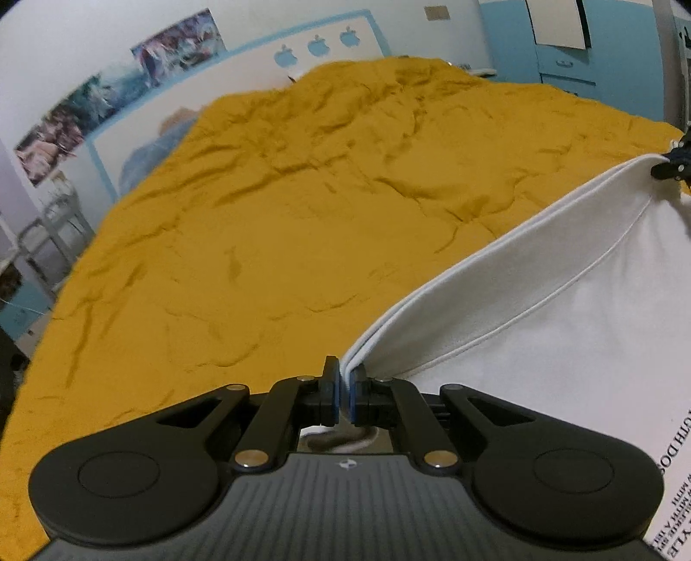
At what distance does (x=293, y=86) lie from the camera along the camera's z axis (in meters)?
1.060

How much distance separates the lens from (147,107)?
1181 millimetres

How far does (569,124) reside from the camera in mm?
421

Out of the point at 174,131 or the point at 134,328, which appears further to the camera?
the point at 174,131

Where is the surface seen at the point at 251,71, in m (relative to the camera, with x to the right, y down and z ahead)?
(-0.460, -1.065, 1.263)

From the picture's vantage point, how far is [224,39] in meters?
1.150

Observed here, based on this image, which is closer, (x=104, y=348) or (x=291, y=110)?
(x=104, y=348)

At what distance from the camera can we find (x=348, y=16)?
4.055 feet

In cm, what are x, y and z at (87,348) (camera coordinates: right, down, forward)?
(-41.2, 9.5, 38.6)

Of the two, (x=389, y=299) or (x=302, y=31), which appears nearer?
(x=389, y=299)

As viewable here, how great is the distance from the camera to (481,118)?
0.548 metres

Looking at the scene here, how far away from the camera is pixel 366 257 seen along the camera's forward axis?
0.327 meters

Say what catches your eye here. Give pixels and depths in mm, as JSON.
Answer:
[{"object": "mustard-yellow bedspread", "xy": [281, 216], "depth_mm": 480}, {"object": "blue pillow", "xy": [151, 156], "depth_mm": 973}]

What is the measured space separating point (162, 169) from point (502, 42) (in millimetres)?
1989

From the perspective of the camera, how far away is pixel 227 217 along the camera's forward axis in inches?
22.26

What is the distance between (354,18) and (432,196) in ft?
5.149

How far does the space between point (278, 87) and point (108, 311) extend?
4.465 feet

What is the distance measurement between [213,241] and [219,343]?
259 mm
